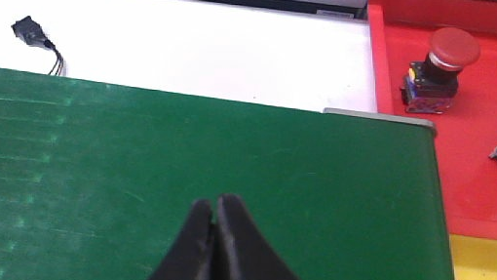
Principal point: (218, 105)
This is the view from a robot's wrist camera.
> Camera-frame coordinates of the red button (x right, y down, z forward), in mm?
178, -43, 361
